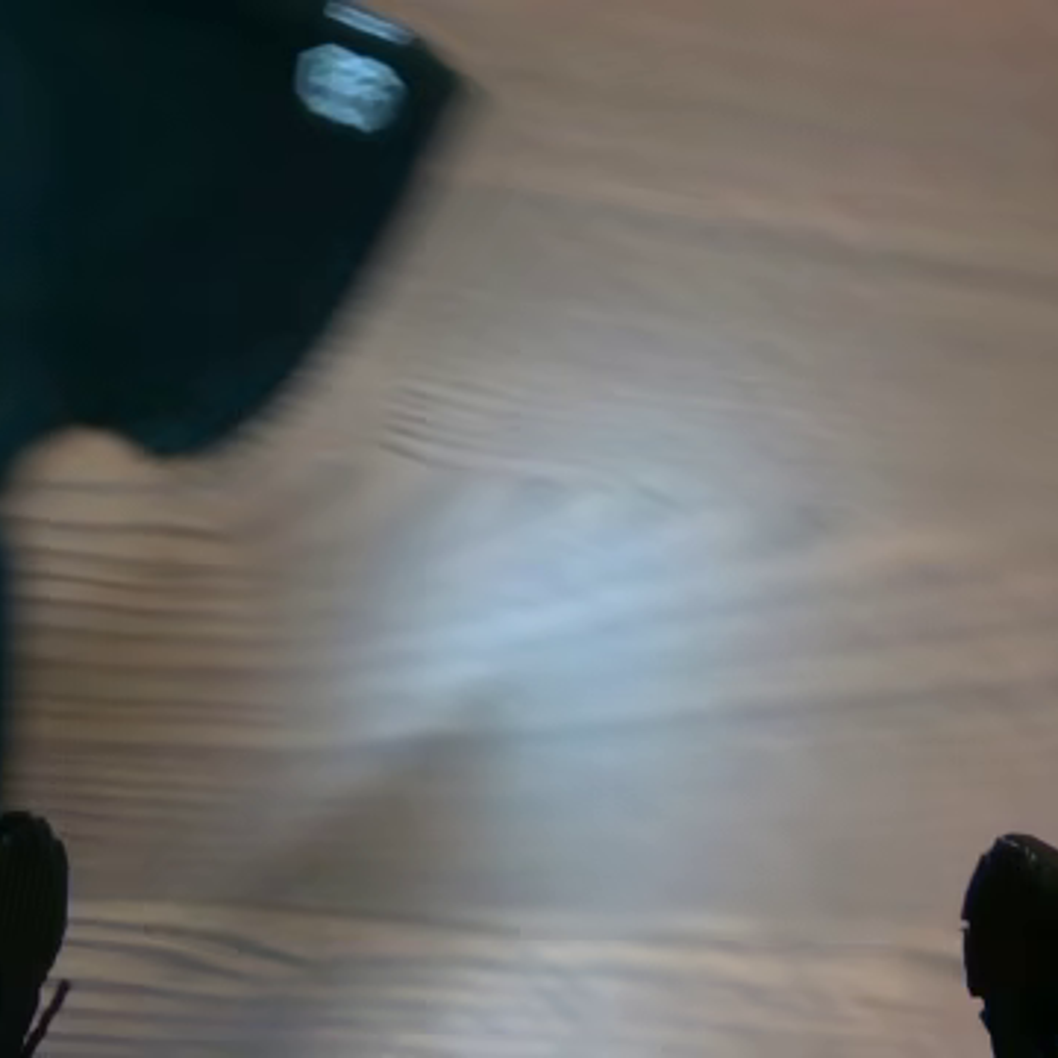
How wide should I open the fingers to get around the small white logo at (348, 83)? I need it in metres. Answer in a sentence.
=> Side to side, the width of the small white logo at (348, 83) is about 0.020 m.
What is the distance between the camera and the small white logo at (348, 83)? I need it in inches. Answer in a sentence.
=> The camera is separated from the small white logo at (348, 83) by 10.7 in.
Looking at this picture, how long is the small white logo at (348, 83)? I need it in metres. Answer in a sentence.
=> Measured along its longest side, the small white logo at (348, 83) is about 0.030 m.
